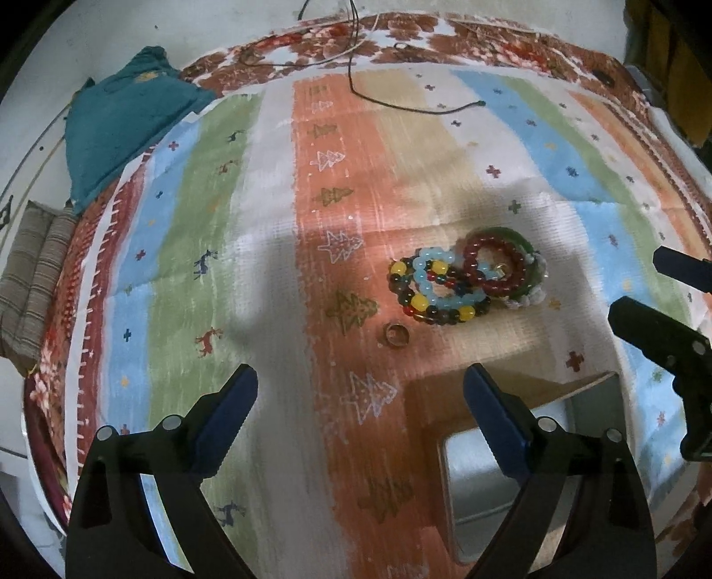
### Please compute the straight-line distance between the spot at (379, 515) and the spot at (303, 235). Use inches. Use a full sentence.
The distance of the spot at (379, 515) from the spot at (303, 235) is about 9.9 inches.

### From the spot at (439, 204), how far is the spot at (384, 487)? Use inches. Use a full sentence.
The spot at (439, 204) and the spot at (384, 487) sit about 10.3 inches from each other.

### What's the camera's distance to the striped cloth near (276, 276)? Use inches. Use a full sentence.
From the viewpoint of this photo, the striped cloth near (276, 276) is 9.5 inches away.

